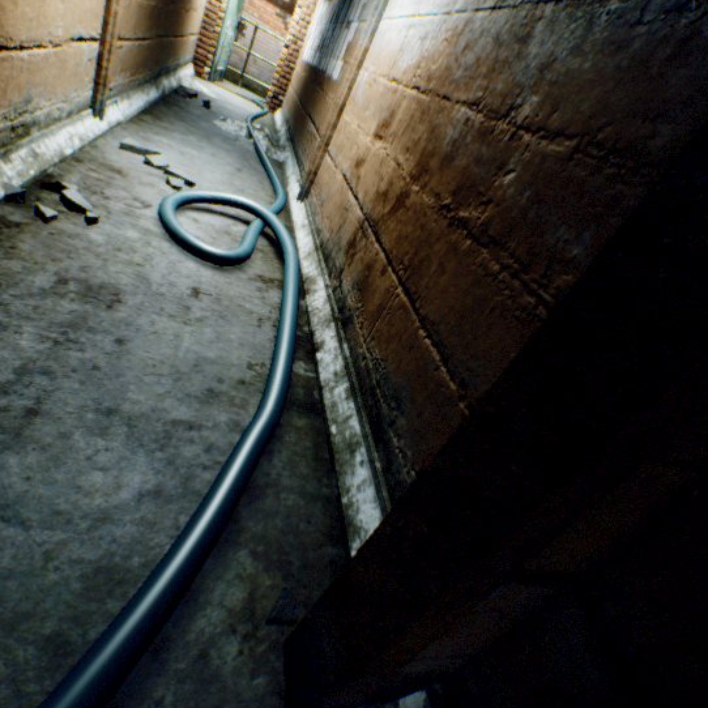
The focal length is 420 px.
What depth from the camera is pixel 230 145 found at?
181 inches

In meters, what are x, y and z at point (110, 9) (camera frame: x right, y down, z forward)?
(-1.61, -2.28, 2.63)

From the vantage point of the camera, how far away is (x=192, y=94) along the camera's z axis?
5.62 m

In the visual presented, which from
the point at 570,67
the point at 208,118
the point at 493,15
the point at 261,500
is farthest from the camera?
the point at 208,118

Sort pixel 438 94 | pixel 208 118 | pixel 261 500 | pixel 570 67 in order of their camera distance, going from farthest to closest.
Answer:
pixel 208 118 > pixel 438 94 > pixel 261 500 > pixel 570 67

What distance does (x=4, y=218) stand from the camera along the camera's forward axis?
1.84 m

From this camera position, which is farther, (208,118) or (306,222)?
(208,118)

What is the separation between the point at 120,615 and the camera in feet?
2.96

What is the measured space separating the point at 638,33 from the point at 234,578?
1643 millimetres

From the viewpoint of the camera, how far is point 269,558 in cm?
122

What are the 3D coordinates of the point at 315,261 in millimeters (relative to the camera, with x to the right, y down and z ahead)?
(-254, -618, 2737)

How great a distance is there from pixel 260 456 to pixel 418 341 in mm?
647

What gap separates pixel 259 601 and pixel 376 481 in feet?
1.59

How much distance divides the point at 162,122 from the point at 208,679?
4712 millimetres

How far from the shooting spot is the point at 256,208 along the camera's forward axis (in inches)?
116

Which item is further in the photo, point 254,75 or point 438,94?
point 254,75

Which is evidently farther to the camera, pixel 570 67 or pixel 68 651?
pixel 570 67

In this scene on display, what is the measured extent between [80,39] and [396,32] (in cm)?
192

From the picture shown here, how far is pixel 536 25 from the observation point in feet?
4.09

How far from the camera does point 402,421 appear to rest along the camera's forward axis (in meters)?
1.40

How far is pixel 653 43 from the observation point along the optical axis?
861 millimetres

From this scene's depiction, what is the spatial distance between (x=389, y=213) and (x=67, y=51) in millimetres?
2135

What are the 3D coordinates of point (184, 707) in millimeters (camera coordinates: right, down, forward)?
(-347, 722, 907)
